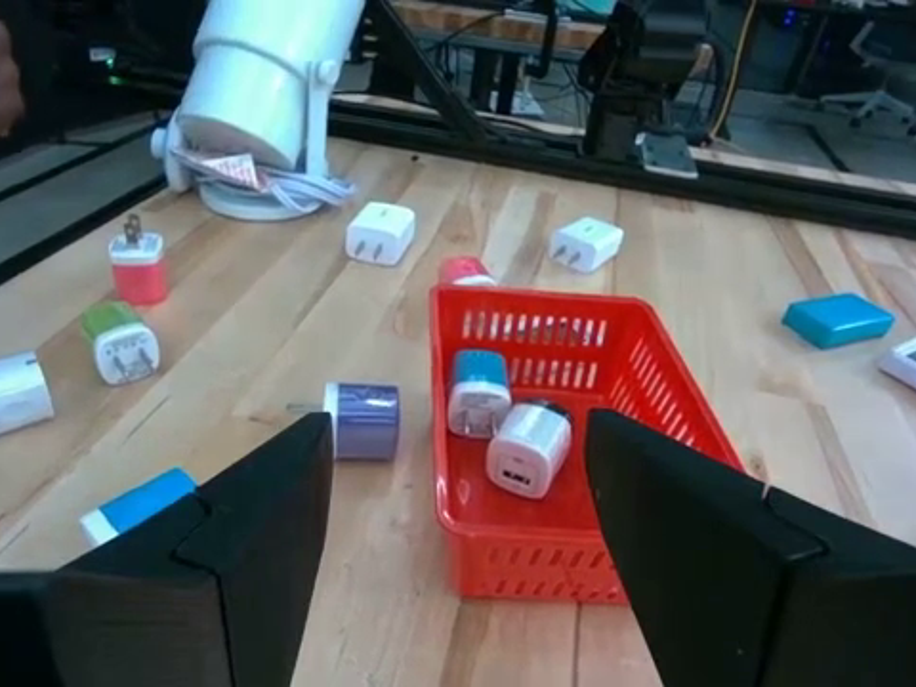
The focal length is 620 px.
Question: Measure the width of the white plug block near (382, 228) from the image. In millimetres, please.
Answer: Around 44 mm.

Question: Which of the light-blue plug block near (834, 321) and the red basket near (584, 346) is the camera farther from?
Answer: The light-blue plug block.

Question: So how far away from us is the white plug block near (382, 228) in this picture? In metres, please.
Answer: Around 0.437 m.

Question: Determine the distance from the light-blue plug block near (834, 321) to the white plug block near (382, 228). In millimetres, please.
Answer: Around 306 mm.

